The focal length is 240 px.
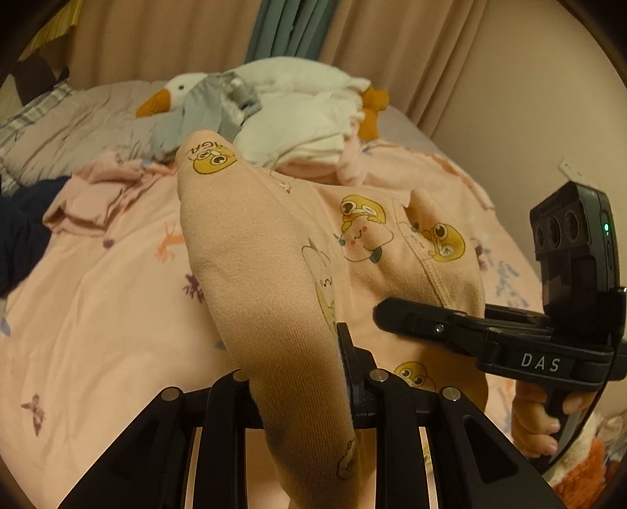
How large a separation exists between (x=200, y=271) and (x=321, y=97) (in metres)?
0.541

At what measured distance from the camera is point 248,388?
70mm

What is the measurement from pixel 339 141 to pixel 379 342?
411 millimetres

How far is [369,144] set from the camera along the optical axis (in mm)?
584

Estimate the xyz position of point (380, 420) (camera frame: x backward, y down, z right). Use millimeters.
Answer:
(-60, 45, 20)

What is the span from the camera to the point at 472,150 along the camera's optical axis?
3.641 feet

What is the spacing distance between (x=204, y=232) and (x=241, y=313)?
0.111ft

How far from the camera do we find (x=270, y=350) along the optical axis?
0.216 feet

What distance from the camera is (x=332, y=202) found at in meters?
0.152

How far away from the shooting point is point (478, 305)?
0.383ft

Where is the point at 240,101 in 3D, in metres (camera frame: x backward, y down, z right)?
(-0.442, -0.389, -0.168)

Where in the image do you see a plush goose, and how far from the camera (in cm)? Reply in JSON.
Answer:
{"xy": [274, 82], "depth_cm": 56.3}

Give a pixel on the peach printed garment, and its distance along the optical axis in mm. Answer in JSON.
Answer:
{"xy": [266, 250], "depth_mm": 79}

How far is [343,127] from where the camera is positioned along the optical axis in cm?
43.2

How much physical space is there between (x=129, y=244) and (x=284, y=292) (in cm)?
35.6

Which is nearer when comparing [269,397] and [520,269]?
[269,397]

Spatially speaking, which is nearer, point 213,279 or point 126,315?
point 213,279

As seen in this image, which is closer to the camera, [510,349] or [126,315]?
[510,349]

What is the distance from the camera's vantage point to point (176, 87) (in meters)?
0.483
